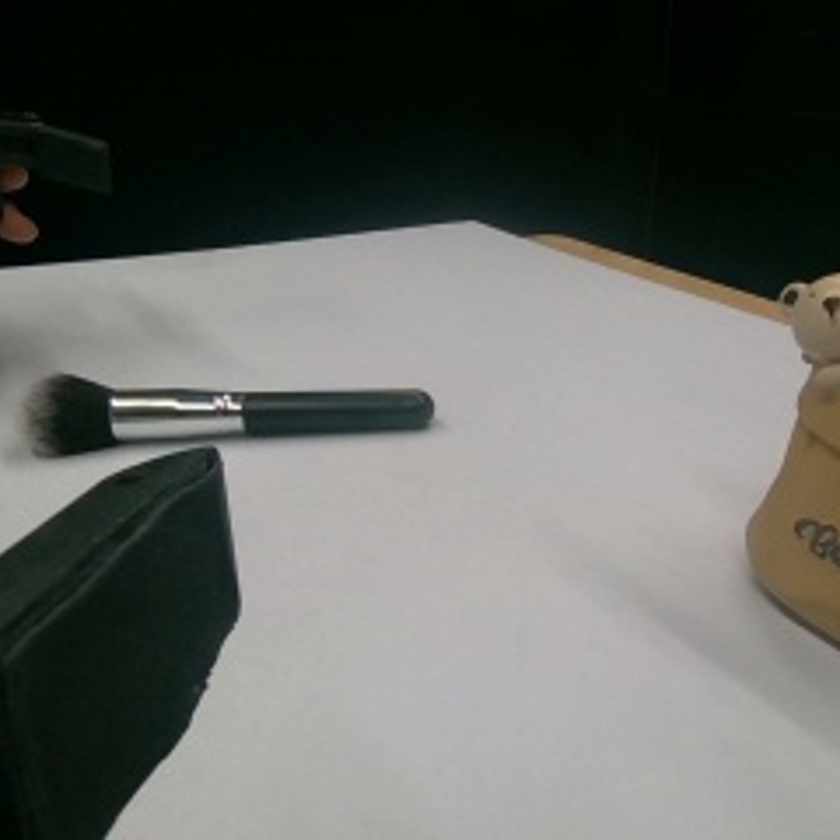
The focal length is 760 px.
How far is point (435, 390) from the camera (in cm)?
37.2
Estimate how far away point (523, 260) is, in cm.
60.9
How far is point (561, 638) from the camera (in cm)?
21.7
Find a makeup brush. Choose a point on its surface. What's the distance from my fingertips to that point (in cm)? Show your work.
Where the fingertips would meet: at (594, 464), depth ~ 11.2 cm
Makeup brush: at (85, 418), depth ~ 29.9 cm
Forward = object depth - fingertip depth = 29.9 - 11.2 = 18.7 cm
Right of the fingertips ~ -18.6 cm
Down from the fingertips ~ -0.7 cm
Total distance = sqrt(forward**2 + right**2 + down**2) = sqrt(18.7**2 + (-18.6)**2 + (-0.7)**2) = 26.4 cm
